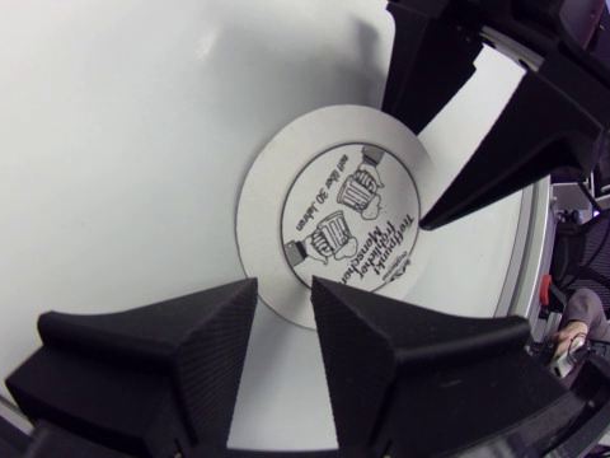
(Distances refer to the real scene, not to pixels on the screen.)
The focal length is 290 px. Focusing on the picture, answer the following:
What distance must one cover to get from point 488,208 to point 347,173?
184 millimetres

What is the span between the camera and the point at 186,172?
0.10m

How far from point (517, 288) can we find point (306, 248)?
0.27 meters

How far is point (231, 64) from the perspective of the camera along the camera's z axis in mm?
105

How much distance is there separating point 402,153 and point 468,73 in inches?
2.57

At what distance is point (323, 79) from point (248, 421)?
0.17 m

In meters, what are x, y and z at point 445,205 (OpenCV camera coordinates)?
(0.056, -0.008, 0.106)

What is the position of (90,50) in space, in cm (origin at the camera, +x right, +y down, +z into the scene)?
(-8.4, -6.9, 7.4)

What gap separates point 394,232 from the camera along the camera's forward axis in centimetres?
13.2

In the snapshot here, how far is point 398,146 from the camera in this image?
0.411 feet

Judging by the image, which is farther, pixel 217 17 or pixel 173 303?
pixel 217 17

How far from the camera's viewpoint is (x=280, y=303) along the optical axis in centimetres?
12.1

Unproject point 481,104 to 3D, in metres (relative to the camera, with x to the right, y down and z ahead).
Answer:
(0.172, -0.113, 0.221)

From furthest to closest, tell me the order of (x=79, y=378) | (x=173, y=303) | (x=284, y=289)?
(x=284, y=289), (x=173, y=303), (x=79, y=378)

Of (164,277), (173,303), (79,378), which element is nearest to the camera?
(79,378)

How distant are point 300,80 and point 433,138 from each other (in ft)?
0.34

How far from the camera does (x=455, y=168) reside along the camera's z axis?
191mm

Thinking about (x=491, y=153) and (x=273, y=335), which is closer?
(x=491, y=153)

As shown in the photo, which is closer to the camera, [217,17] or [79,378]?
[79,378]

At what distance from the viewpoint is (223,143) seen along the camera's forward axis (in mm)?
106

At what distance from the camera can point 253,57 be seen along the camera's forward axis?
11.0 centimetres

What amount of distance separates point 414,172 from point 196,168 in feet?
0.32

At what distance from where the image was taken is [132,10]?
0.08m
